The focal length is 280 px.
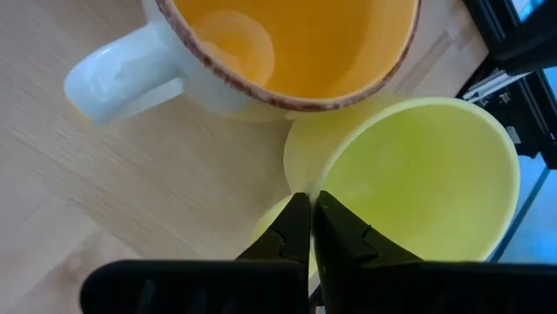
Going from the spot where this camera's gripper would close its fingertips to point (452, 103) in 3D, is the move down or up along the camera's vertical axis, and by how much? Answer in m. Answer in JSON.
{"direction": "up", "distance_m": 0.042}

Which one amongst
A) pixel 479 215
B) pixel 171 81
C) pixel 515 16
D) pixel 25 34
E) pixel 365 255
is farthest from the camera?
pixel 515 16

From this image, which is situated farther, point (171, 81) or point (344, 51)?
point (344, 51)

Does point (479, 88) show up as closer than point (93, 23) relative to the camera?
No

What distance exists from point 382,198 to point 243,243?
20.4 cm

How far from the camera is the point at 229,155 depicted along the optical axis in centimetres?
32.1

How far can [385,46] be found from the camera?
0.350ft

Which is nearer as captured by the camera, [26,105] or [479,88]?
[26,105]

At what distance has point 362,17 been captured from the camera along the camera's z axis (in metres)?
0.124

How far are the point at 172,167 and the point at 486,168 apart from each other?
27.0cm

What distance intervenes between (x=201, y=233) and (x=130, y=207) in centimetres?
7.8

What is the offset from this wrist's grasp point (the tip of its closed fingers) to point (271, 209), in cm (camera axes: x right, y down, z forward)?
(-2.1, 4.0, 23.2)

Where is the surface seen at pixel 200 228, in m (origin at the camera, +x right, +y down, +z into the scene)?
(-0.089, 0.076, 0.312)

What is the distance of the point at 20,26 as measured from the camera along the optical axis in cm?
24.7

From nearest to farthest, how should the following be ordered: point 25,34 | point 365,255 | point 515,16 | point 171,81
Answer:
point 365,255
point 171,81
point 25,34
point 515,16

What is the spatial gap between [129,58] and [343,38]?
98 millimetres

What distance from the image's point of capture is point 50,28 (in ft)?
0.837

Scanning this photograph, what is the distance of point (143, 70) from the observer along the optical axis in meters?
0.082

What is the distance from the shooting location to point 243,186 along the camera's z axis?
32.9cm

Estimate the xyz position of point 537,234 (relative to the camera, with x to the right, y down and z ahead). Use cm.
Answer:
(162.2, 46.4, 176.5)

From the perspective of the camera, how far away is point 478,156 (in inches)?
5.05

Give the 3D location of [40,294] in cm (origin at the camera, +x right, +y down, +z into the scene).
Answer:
(-22.3, 12.4, 26.0)

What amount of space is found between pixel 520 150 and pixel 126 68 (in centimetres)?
65.4

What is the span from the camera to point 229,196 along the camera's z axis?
1.061ft

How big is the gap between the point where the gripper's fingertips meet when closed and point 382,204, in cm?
8.3

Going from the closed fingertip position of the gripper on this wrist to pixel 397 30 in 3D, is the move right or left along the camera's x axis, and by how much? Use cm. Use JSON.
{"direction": "right", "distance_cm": 3.3}

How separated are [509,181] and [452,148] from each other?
28 mm
